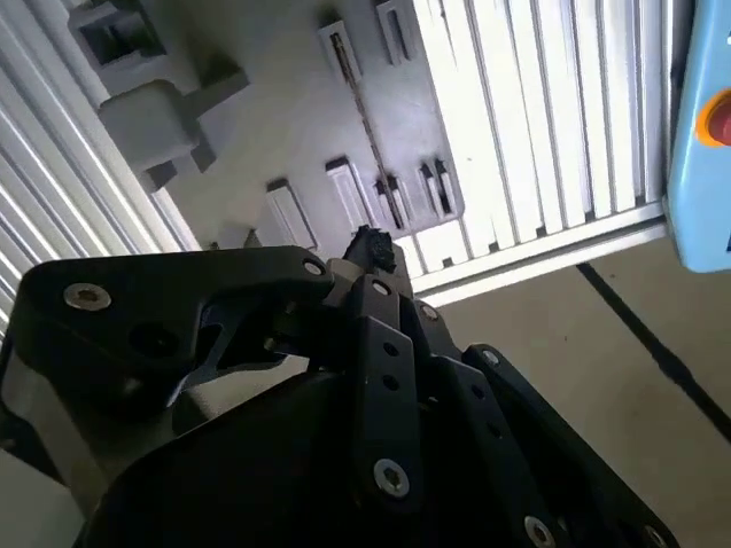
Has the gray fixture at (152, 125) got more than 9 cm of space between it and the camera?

yes

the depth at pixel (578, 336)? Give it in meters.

1.463 m

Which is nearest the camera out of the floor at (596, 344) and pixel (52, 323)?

pixel (52, 323)

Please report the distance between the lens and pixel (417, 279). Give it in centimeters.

38.9 cm

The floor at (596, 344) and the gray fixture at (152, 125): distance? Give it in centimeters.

158.4 cm

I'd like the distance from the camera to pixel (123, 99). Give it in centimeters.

17.5 cm

